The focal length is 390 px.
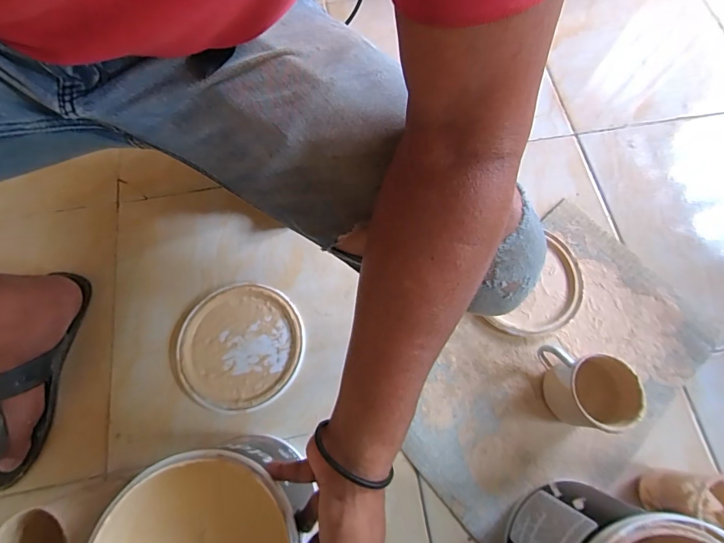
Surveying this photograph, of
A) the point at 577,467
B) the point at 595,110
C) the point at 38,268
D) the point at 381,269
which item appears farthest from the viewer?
the point at 595,110

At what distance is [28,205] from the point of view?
632mm

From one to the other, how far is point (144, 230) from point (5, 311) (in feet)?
0.671

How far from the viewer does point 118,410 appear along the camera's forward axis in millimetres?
559

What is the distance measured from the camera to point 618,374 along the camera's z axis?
0.498m

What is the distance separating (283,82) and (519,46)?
19.0 cm

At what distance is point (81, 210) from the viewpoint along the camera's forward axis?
2.104 feet

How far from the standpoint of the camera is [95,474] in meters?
0.535

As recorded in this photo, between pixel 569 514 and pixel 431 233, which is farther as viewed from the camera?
pixel 569 514

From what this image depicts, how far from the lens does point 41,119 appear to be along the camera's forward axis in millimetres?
345

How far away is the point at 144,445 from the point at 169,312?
177 millimetres

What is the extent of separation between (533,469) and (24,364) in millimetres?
671

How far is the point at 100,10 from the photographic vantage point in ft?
0.723

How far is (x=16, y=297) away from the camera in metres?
0.492

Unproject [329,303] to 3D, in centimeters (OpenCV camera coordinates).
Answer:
(-4.9, 4.7, 59.9)

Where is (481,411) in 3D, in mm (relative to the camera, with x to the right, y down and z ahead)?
(168, 194, 554)

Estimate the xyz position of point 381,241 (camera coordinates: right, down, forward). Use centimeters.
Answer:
(1.4, -2.3, 28.3)

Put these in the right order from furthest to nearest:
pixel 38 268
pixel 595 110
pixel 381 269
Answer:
pixel 595 110, pixel 38 268, pixel 381 269

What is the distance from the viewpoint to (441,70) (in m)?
0.198

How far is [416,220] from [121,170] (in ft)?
2.052

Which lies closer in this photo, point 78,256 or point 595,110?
point 78,256

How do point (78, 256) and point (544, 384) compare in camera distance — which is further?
point (78, 256)

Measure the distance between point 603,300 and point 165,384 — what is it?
65.9 centimetres
